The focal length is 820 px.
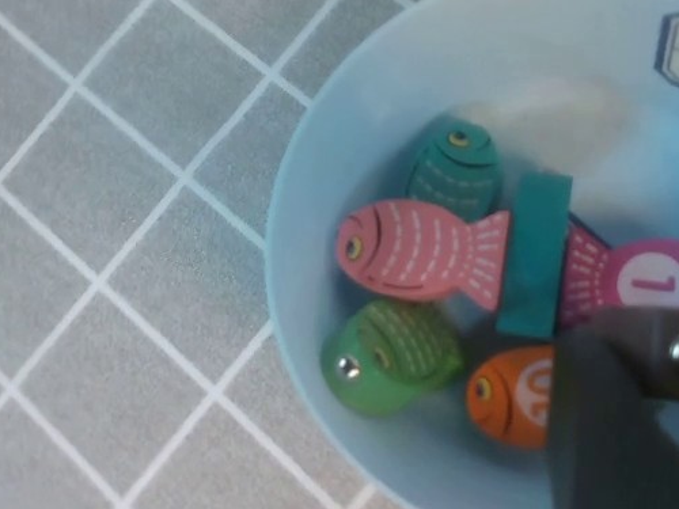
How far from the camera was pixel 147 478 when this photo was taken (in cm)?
22.4

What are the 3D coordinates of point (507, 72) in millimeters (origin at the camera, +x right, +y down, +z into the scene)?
(41, -45, 201)

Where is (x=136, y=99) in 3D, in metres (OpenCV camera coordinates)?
(-0.060, -0.046, 0.246)

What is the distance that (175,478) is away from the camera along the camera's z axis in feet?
0.726

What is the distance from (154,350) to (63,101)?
84 mm

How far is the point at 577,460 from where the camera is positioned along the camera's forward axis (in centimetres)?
8.0

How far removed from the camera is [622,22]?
180 millimetres

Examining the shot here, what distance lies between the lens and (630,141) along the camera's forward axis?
0.202 meters

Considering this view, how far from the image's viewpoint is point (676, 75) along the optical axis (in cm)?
18.5

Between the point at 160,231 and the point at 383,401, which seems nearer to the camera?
the point at 383,401

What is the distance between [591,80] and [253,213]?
3.79 inches

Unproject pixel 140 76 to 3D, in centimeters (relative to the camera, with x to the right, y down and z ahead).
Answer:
(-5.9, -5.3, 24.8)

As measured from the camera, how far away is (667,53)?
182mm

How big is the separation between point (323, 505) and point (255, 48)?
0.422ft

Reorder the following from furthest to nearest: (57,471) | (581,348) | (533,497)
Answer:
(57,471) → (533,497) → (581,348)

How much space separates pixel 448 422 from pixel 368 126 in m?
0.073

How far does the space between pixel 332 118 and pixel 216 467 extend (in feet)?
0.322

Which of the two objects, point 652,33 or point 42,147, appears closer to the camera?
point 652,33

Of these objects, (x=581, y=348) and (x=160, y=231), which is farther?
(x=160, y=231)

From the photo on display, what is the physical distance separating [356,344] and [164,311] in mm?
77

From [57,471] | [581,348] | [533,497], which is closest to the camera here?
[581,348]

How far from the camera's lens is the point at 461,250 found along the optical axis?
7.29 inches

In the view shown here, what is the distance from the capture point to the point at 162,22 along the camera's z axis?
249 mm
